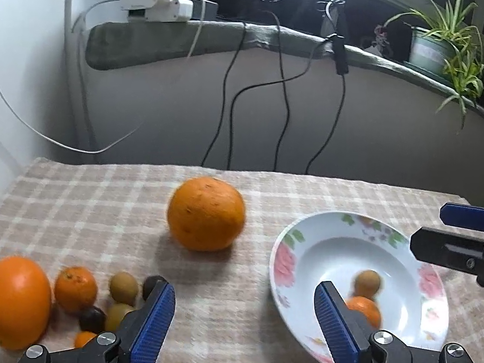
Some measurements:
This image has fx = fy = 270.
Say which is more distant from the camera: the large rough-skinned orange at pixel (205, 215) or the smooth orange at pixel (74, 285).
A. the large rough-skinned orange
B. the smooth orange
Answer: A
